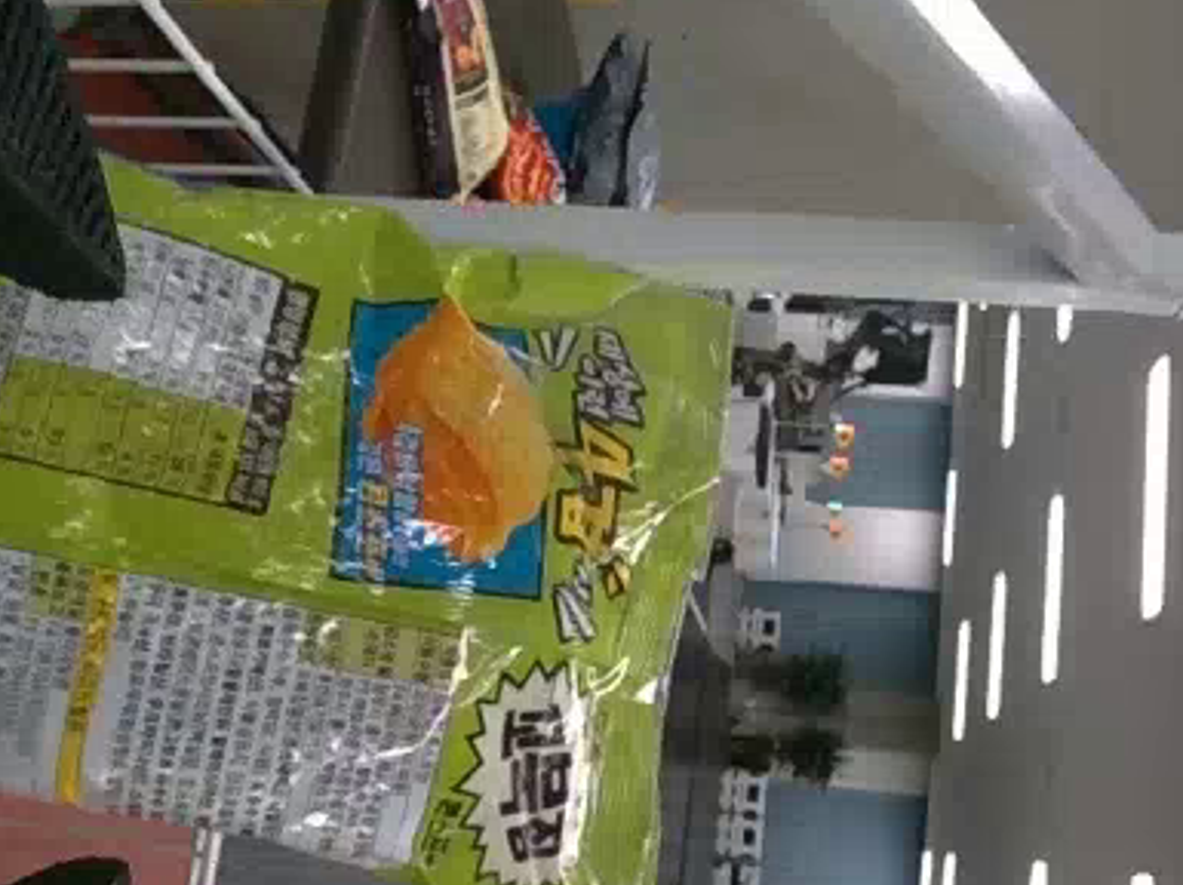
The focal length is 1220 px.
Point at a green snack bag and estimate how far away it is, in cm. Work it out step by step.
Pixel: (308, 542)
Endpoints: (132, 811), (234, 196)
Size in the image = √((234 − 132)² + (811 − 196)²) = 623 px
Real size ≈ 12.6 cm
Distance from the camera = focal length × real size / size in the image = 1220 × 12.6 / 623 = 24.7 cm
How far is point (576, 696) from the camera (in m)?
0.264
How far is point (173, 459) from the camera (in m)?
0.243
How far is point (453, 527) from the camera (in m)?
0.250
